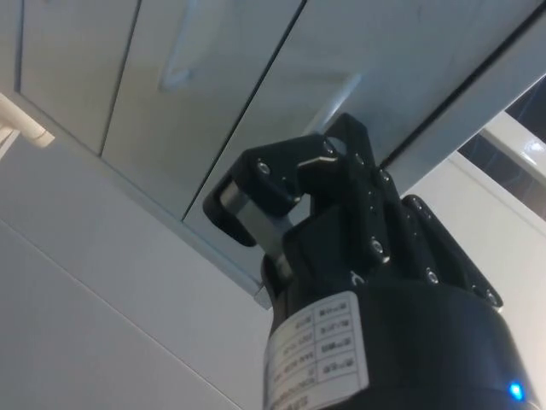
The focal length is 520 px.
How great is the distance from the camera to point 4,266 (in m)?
1.278

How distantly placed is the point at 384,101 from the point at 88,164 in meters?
0.249

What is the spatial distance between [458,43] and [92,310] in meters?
1.225

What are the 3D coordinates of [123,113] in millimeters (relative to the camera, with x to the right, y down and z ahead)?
(-99, -66, 342)

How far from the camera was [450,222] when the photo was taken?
48.70 inches

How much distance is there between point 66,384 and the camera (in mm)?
1293

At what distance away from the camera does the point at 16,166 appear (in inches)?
49.50

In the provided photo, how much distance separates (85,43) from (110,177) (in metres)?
0.108

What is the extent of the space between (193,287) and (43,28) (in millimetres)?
980

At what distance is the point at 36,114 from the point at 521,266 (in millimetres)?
1157

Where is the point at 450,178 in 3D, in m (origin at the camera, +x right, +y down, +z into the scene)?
(0.413, -0.083, 1.232)

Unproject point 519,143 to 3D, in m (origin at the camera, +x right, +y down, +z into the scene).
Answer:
(0.771, -0.224, 1.648)

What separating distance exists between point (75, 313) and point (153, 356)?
0.218 meters

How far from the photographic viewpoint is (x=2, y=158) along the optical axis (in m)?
1.257

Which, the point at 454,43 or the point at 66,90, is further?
the point at 66,90

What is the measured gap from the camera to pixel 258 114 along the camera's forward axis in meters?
0.284

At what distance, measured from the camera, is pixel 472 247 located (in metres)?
1.240

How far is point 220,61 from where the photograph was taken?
275 mm

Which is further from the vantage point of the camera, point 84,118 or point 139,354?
point 139,354

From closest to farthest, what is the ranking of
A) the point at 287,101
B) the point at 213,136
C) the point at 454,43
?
the point at 454,43
the point at 287,101
the point at 213,136

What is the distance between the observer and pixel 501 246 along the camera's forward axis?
48.77 inches

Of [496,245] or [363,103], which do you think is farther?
[496,245]

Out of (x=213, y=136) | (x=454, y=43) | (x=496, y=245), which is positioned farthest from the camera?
(x=496, y=245)
